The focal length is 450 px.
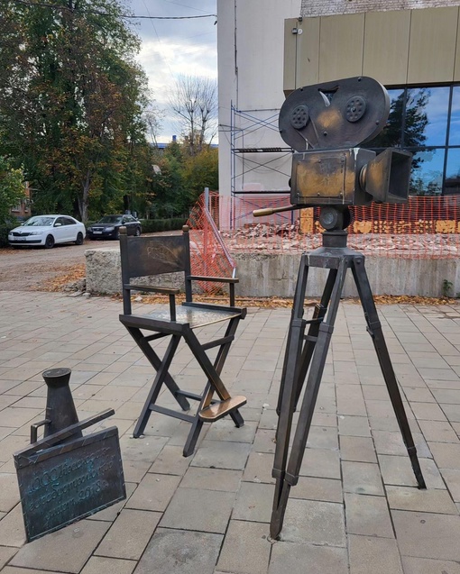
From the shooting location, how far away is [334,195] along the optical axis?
2.05m

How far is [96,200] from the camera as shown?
90.8 feet

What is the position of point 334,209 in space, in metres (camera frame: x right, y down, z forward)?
(0.50, -0.37, 2.14)

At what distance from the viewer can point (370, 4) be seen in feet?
43.2

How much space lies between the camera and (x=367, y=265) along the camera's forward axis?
727 centimetres

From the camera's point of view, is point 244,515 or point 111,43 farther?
point 111,43

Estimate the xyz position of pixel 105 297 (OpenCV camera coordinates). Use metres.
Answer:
(-2.21, 0.19, 7.89)

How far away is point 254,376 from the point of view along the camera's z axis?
4.12 m

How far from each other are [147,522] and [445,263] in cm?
648

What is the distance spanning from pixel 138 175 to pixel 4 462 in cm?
3187

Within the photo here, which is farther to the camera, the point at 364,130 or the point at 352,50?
the point at 352,50

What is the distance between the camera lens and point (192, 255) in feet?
25.5

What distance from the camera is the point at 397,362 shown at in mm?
4473

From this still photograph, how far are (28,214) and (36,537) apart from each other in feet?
147

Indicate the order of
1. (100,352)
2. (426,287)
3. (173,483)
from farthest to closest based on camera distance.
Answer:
(426,287), (100,352), (173,483)

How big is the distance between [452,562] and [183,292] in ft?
20.0

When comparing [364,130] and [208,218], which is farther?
[208,218]

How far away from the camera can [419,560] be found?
1.92 m

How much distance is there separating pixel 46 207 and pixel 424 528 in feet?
86.2

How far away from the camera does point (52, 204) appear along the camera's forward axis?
82.0ft

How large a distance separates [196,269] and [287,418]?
18.9ft

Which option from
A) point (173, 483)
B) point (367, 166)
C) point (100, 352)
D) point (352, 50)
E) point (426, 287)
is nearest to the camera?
point (367, 166)

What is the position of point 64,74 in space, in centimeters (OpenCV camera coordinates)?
(-852, -1096, 2302)
